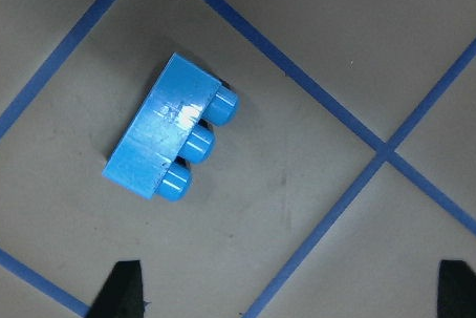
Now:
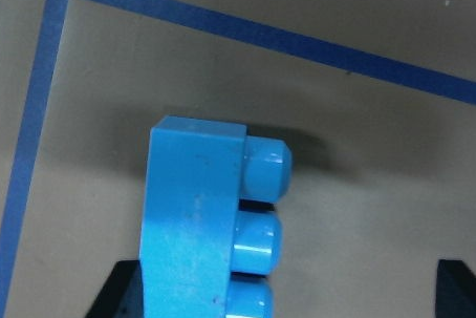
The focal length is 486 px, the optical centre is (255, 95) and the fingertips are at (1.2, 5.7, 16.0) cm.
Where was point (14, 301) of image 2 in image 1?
[22, 124]
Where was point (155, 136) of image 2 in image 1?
[174, 59]
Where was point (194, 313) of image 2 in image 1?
[148, 167]
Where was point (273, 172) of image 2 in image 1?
[226, 110]
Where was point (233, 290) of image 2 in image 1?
[173, 166]
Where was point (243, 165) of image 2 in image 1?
[213, 98]
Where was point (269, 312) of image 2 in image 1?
[187, 187]
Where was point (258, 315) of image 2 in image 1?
[180, 186]
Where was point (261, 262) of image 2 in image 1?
[197, 156]
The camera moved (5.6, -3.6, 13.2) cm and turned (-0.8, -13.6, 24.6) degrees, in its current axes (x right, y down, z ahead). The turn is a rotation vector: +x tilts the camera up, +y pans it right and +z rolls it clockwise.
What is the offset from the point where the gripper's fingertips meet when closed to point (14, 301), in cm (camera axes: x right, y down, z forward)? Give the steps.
Match in image 1: (22, 124)
Lens distortion: small
Corrected for the turn = (22, 124) rotated by (0.8, 13.6, -24.6) degrees = (177, 179)
Disparity in x = 177 - 14 = 163 px
Pixels from centre = 177 - 255 = -78 px
Depth = (focal length * move right - pixels from centre * move ahead) / disparity = (486 * 5.6 - (-78) * 13.2) / 163 = (2721.6 - (-1029.6)) / 163 = 3751.2 / 163 = 23.0 cm
Right of the camera = (x - centre x) * depth / focal length = (14 - 255) * 23.0 / 486 = -11.4 cm
Down from the camera = (y - centre y) * depth / focal length = (301 - 95) * 23.0 / 486 = 9.7 cm
From the fingertips = (right, down, depth) - fingertips = (-11.4, 9.7, 23.0) - (1.2, 5.7, 16.0) = (-12.6, 4.0, 7.0) cm
Would closing now pinch that exact spot? no
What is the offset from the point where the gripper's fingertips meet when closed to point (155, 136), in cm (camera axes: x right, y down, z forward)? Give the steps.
Match in image 1: (174, 59)
Lens distortion: small
Corrected for the turn = (174, 59) rotated by (0.8, 13.6, -24.6) degrees = (278, 65)
Disparity in x = 278 - 155 = 123 px
Pixels from centre = 278 - 255 = 23 px
Depth = (focal length * move right - pixels from centre * move ahead) / disparity = (486 * 5.6 - 23 * 13.2) / 123 = (2721.6 - 303.6) / 123 = 2418 / 123 = 19.7 cm
Right of the camera = (x - centre x) * depth / focal length = (155 - 255) * 19.7 / 486 = -4.1 cm
Down from the camera = (y - centre y) * depth / focal length = (136 - 95) * 19.7 / 486 = 1.7 cm
From the fingertips = (right, down, depth) - fingertips = (-4.1, 1.7, 19.7) - (1.2, 5.7, 16.0) = (-5.3, -4.0, 3.7) cm
Would closing now pinch that exact spot? no
